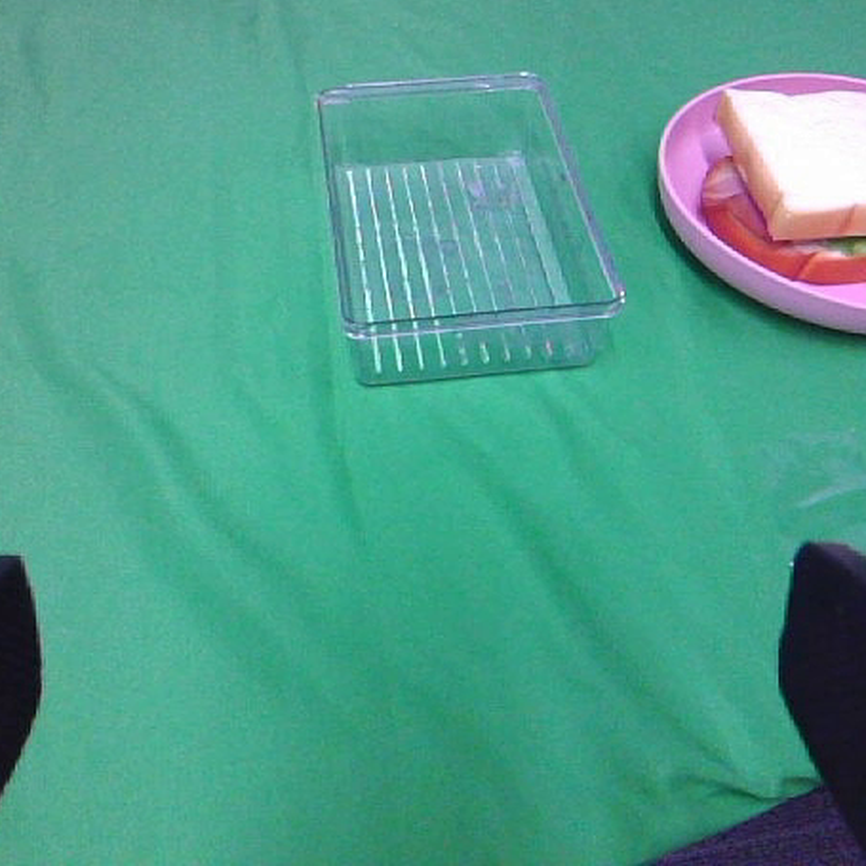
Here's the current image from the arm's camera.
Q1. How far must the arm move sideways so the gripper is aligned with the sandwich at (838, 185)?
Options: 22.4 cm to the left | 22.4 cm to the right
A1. 22.4 cm to the right

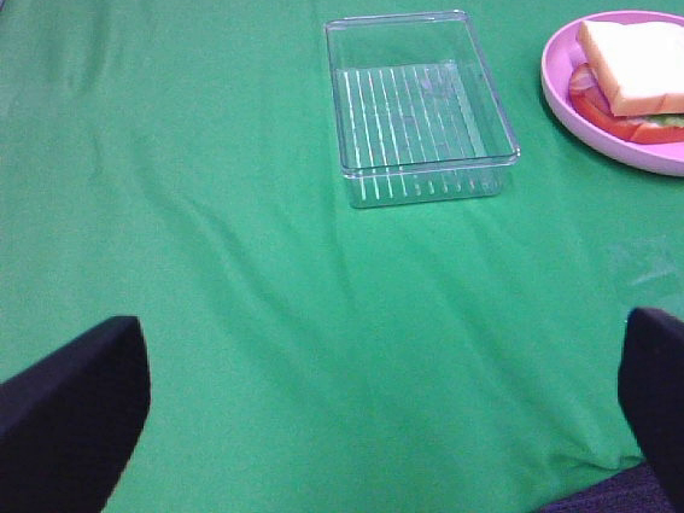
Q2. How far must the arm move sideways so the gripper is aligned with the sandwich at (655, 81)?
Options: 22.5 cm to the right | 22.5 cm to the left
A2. 22.5 cm to the right

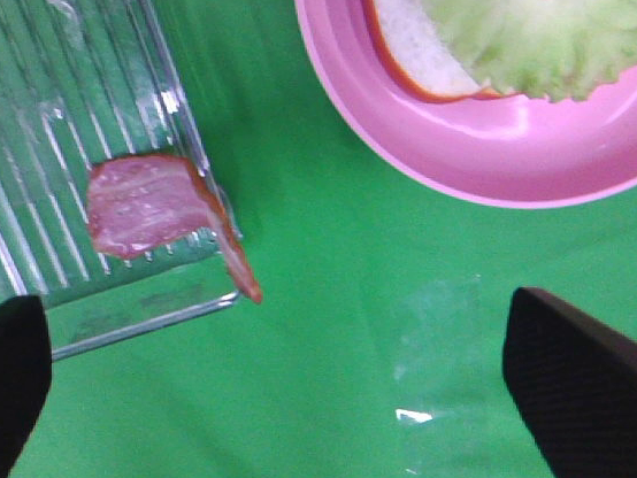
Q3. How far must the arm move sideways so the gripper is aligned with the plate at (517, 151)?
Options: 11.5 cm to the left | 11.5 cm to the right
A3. 11.5 cm to the right

